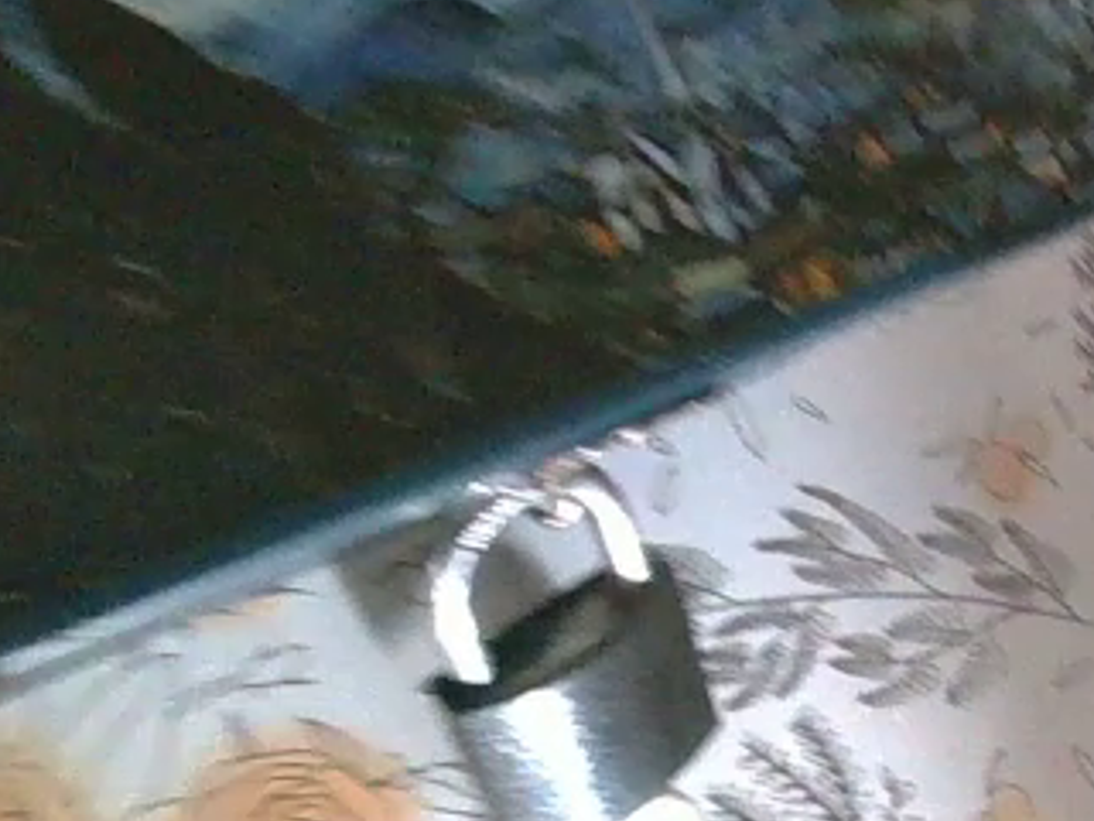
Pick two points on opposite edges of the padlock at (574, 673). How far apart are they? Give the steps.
True span ≈ 3.1 cm
Endpoints: (449, 718), (688, 634)
Apparent span = √((688 − 449)² + (718 − 634)²) = 253 px
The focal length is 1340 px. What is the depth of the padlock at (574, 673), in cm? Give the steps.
Distance = focal length × true span / apparent span = 1340 × 3.1 / 253 = 16.4 cm
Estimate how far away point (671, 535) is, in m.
0.20
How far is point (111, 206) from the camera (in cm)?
9.5
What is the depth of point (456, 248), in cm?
10.8
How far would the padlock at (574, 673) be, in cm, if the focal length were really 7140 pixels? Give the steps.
Distance = focal length × true span / apparent span = 7140 × 3.1 / 253 = 87.5 cm
